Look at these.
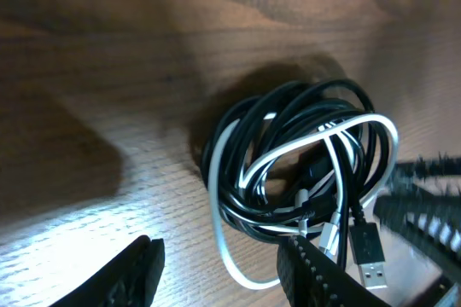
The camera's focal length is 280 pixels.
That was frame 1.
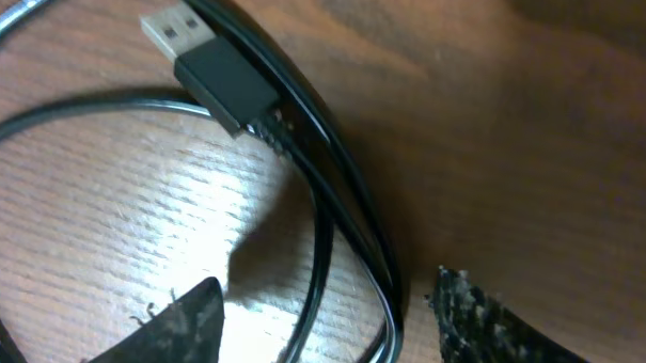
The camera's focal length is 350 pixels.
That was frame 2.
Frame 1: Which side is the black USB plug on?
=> right
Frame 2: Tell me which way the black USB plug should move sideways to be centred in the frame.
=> right
